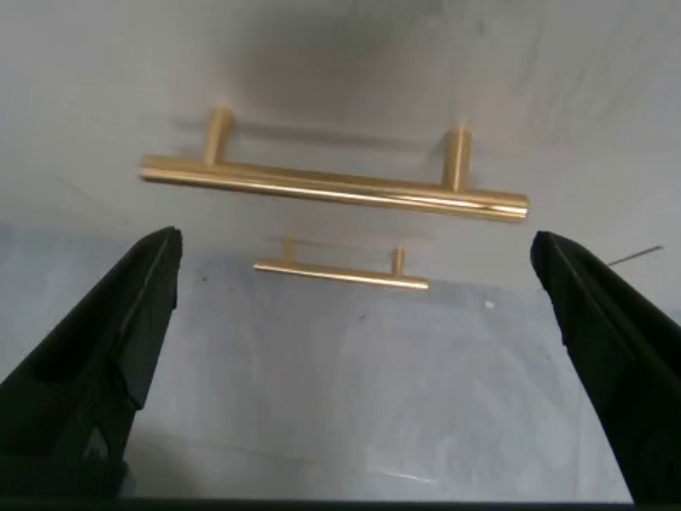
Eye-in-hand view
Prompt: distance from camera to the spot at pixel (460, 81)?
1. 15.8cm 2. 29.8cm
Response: 1

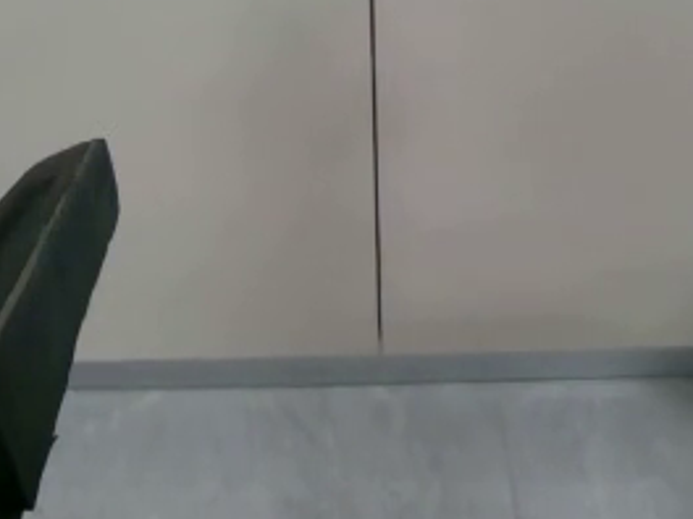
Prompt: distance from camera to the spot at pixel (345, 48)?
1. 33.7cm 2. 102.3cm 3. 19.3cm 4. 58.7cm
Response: 4

